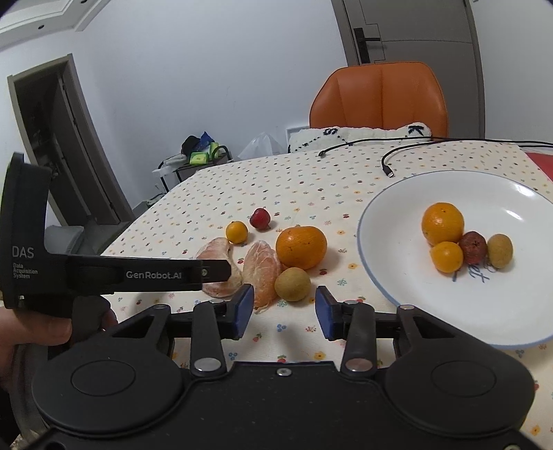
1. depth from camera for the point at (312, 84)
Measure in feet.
4.9ft
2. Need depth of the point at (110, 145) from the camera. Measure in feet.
7.1ft
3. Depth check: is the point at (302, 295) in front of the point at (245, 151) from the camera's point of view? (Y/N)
Y
